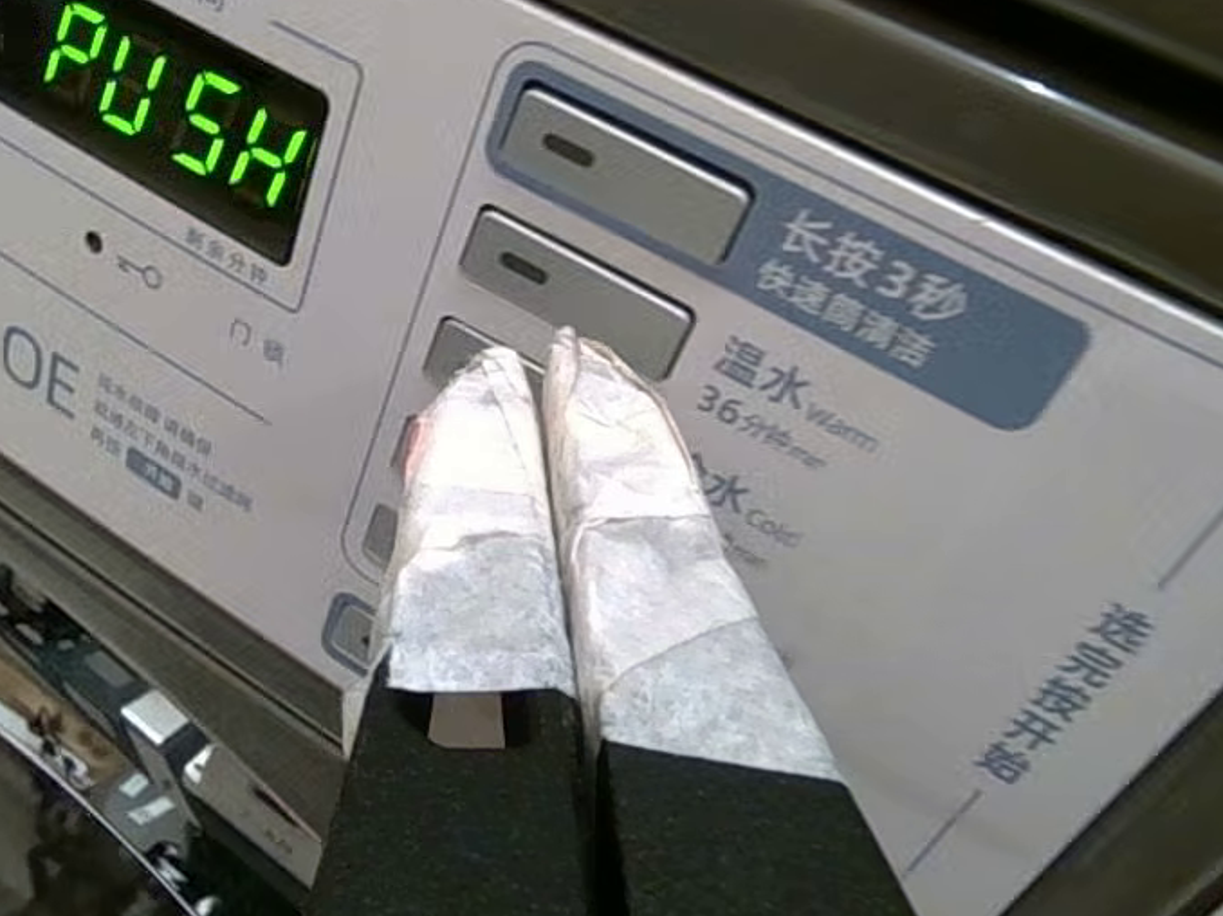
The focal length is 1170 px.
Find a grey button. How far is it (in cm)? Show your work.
Pixel: (569, 150)
Edge pixels: (510, 121), (737, 231)
Apparent span = sqrt((737 - 510)^2 + (231 - 121)^2) = 252 px
Physical span ≈ 2.9 cm
Depth = focal length * physical span / apparent span = 1170 * 2.9 / 252 = 13.5 cm
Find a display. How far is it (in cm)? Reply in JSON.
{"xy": [199, 119], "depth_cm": 16.1}
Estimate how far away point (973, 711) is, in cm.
13.7
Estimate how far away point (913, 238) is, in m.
0.12
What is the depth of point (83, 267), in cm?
18.1
